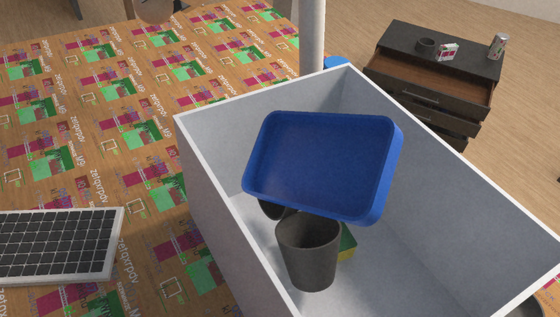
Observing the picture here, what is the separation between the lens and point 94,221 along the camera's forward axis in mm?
629

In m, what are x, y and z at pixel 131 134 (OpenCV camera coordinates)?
(-0.307, -0.050, 0.796)

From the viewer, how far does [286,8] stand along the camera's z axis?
9.050ft

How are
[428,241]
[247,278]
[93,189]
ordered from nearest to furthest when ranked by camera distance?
[247,278], [428,241], [93,189]

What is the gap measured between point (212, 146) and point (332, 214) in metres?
0.252

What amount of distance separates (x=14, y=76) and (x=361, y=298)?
2.964ft

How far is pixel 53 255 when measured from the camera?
0.584 m

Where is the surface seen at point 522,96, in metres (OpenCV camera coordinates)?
(1.560, -0.401, 2.482)

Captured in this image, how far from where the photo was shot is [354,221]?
389mm

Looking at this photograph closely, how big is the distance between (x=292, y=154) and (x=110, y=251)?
33.0 centimetres

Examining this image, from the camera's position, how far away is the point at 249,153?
645mm

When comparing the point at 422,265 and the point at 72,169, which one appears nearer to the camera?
the point at 422,265

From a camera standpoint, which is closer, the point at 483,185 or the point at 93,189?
the point at 483,185

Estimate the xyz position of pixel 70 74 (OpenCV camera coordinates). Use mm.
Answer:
(-498, -201, 920)

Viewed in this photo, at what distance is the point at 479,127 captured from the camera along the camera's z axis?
5.677ft

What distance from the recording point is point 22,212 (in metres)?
0.636

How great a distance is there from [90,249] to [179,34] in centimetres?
68.2

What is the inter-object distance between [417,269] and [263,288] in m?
0.330

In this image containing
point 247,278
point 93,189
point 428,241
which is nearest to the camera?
point 247,278

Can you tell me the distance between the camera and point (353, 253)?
62.1 centimetres

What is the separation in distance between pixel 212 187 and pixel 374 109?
298 mm

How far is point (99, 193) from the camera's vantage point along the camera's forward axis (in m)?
0.689
